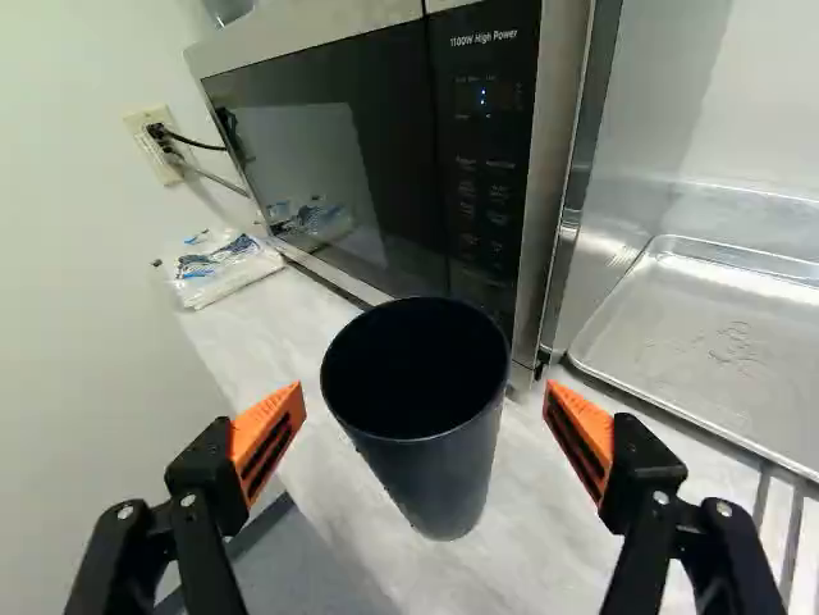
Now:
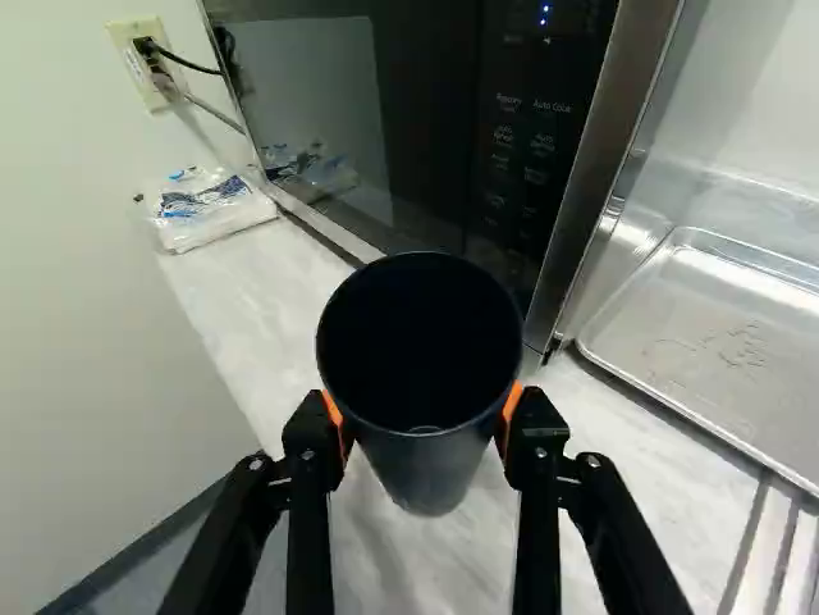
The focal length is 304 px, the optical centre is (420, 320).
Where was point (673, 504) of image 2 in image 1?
hidden
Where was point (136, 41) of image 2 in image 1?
[149, 128]
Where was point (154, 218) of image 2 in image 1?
[173, 280]
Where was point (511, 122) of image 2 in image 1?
[470, 177]
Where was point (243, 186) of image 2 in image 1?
[251, 242]
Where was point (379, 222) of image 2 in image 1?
[373, 263]
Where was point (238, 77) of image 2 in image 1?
[241, 149]
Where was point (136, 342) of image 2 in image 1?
[158, 396]
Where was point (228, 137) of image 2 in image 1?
[235, 201]
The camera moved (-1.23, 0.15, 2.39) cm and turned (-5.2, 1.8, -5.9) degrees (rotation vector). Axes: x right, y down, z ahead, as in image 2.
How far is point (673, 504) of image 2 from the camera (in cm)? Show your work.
In image 1: hidden, so can't triangulate
Depth by eye ≈ 20.4 cm
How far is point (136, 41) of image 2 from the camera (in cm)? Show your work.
In image 1: (149, 128)
Lens distortion: too large to triangulate
Depth by eye ≈ 41.2 cm
